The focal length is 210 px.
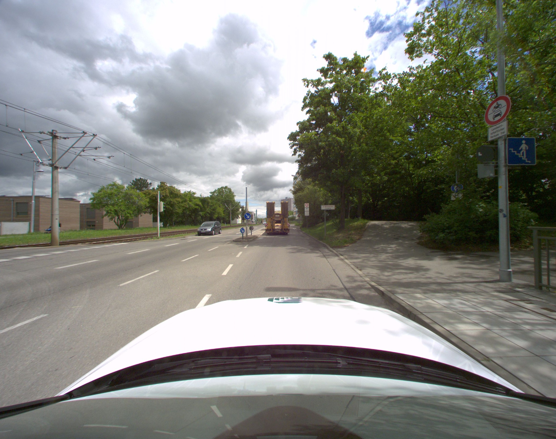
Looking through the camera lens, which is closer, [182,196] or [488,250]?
[488,250]

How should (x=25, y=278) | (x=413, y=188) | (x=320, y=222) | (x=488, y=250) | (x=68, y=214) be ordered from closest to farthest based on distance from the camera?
(x=25, y=278)
(x=488, y=250)
(x=413, y=188)
(x=320, y=222)
(x=68, y=214)

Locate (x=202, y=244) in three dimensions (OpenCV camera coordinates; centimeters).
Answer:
(-513, 170, 1344)

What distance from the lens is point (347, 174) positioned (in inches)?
515

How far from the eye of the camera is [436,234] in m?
9.24

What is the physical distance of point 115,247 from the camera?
12.6 m

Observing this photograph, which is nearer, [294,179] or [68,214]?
[294,179]

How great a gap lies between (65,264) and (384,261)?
1164 cm

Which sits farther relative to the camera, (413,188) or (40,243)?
(413,188)

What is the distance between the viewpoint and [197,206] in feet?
158

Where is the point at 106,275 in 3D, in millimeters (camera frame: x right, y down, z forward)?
(-5060, 1638, 6018)

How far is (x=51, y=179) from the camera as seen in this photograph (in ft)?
44.0

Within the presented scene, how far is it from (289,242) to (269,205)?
779cm

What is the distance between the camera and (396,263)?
271 inches

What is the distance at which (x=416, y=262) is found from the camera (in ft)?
22.7

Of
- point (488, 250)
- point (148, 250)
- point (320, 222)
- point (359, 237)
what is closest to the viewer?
point (488, 250)

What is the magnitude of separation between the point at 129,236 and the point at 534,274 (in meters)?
27.9

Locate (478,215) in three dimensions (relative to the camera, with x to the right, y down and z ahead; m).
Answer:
(7.72, -0.11, 8.15)

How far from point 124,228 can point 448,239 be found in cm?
3996

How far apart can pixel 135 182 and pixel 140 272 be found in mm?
84117

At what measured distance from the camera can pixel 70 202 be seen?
3732 centimetres

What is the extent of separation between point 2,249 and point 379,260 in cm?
1891

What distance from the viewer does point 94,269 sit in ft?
22.6
